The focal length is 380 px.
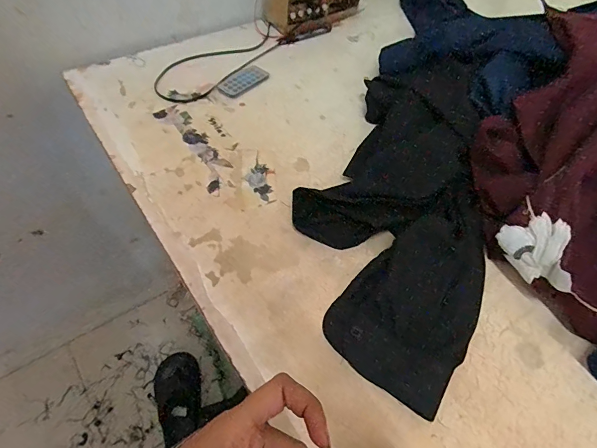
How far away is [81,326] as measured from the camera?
3.548 ft

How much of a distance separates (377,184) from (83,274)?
851mm

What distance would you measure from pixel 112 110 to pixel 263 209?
0.292m

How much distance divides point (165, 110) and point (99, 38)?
169 mm

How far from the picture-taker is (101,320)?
3.641 ft

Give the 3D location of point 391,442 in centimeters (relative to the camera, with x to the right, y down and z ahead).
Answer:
(8.1, 18.9, 33.1)

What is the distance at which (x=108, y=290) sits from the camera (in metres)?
1.076

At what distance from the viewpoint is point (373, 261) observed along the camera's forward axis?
423mm

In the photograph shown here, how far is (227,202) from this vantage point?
0.483m

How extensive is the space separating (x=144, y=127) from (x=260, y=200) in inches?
8.70

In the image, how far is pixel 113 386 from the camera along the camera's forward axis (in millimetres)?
1024

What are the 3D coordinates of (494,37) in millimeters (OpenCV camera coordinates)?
(271, -258, 530)

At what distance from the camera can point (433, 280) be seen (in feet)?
1.318

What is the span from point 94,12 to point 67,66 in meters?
0.100

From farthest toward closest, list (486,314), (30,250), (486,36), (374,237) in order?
1. (30,250)
2. (486,36)
3. (374,237)
4. (486,314)

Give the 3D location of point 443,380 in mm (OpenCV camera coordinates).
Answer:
(131, 142, 347)

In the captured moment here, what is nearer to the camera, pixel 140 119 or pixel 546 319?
pixel 546 319

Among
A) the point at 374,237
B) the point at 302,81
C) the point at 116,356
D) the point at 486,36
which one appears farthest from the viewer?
the point at 116,356

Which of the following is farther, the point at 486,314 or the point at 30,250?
the point at 30,250

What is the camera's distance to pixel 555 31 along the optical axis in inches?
19.39

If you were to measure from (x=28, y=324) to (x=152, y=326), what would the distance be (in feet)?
0.999

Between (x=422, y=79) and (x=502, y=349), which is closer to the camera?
(x=502, y=349)

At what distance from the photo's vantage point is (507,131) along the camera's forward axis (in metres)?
0.457
